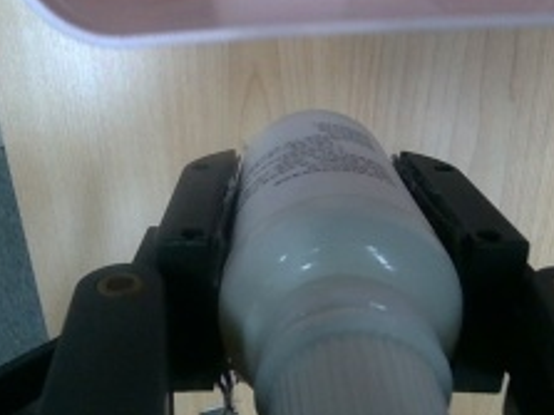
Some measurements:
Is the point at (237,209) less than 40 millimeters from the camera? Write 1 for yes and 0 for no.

0

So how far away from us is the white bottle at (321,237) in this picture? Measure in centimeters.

It's about 7.0 centimeters away.

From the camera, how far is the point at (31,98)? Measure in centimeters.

Roughly 25.3 centimeters from the viewpoint.

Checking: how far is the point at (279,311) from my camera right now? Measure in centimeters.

6.7 centimeters from the camera.

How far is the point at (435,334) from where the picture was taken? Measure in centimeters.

Somewhere near 7.0 centimeters.

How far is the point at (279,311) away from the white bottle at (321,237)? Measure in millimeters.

I'd say 11 millimeters.

